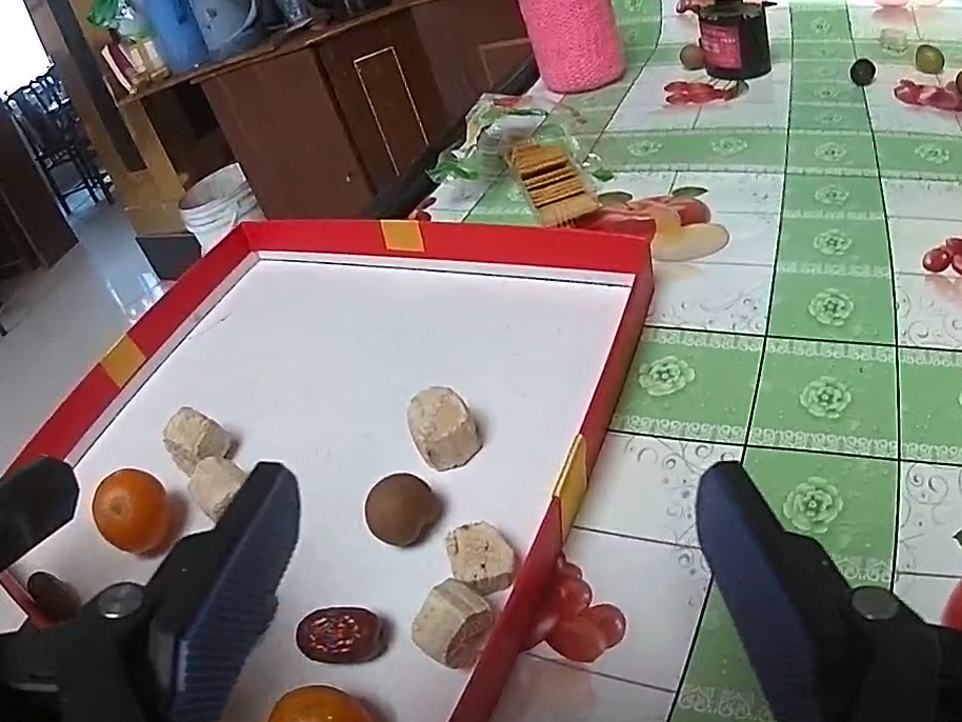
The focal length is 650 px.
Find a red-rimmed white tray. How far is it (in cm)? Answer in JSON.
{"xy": [305, 329], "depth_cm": 33.1}
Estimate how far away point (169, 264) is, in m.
2.22
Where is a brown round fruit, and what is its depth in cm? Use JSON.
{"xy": [399, 510], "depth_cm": 20.7}
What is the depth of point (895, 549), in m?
0.17
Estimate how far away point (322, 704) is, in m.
0.15
